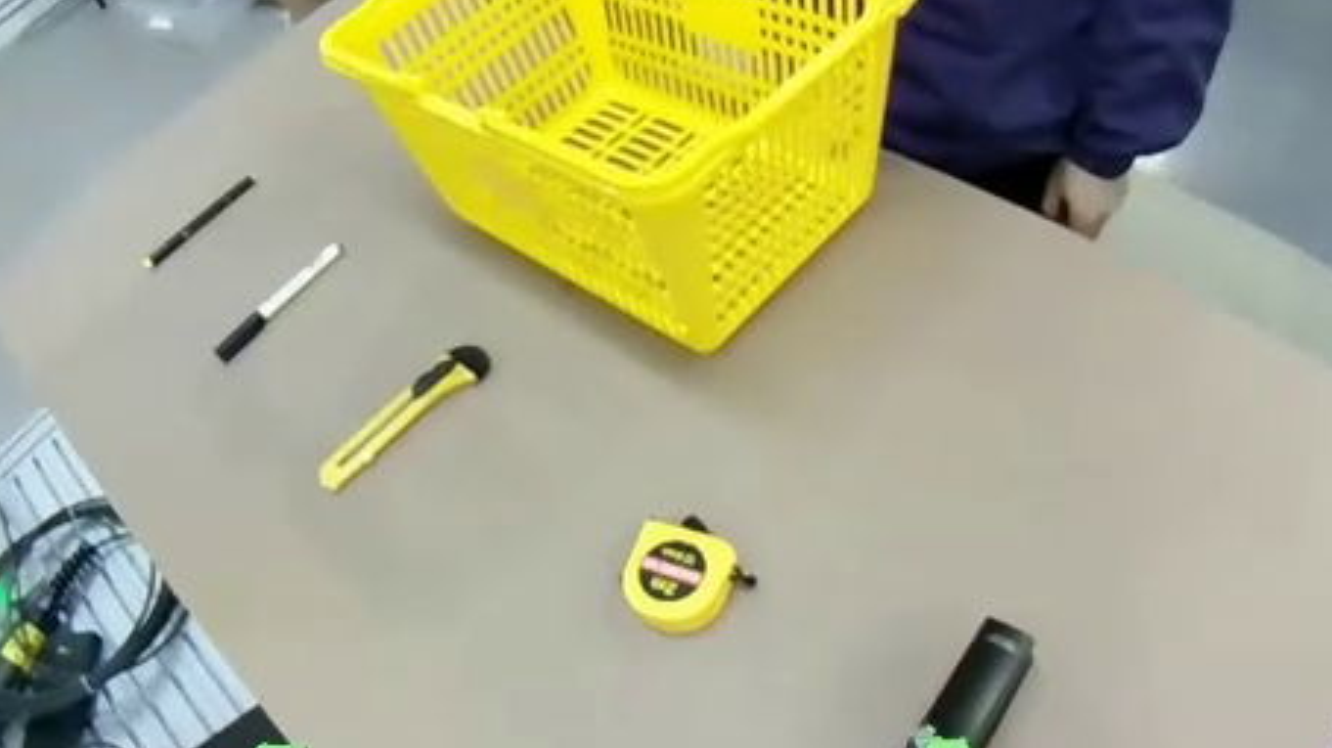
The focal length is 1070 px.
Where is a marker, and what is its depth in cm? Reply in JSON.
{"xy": [265, 312], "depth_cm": 83.9}
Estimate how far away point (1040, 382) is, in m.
0.63
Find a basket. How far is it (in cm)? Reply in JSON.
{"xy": [638, 83], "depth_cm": 86.8}
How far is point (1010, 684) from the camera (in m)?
0.49
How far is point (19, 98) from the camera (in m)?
3.26
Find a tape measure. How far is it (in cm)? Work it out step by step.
Position in the image: (685, 570)
Opposite edges: (633, 610), (721, 537)
Size in pixels = √((721 - 633)² + (610 - 537)²) = 114 px
Physical size ≈ 6.5 cm
Depth = focal length · physical size / size in pixels = 1070 · 6.5 / 114 = 61.0 cm
